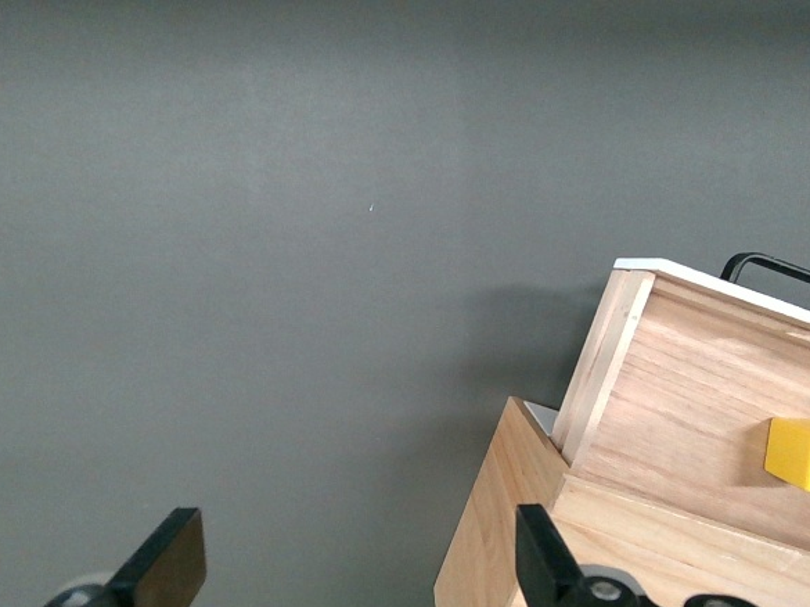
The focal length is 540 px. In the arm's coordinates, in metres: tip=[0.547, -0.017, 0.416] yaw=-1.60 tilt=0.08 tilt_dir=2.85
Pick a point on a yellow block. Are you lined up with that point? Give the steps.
Yellow block: at (799, 458)
Where the gripper would land: (395, 329)
Offset right in the image ≈ 0.339 m
Offset up in the image ≈ -0.091 m
Image right, in the arm's axes = (cos(yaw), sin(yaw)) = (cos(-1.60), sin(-1.60)) = (-0.029, -1.000)
Image up, in the arm's axes = (-sin(yaw), cos(yaw)) = (1.000, -0.029)
Move = offset right · image right + offset up · image up = 0.339 · (-0.029, -1.000) + (-0.091) · (1.000, -0.029) = (-0.101, -0.336) m
Target = tip + move = (0.547, -0.017) + (-0.101, -0.336) = (0.446, -0.353) m
Distance to move = √((-0.101)² + (-0.336)²) = 0.351 m
Lined up (within 0.02 m)? 0.351 ≥ 0.02, so no
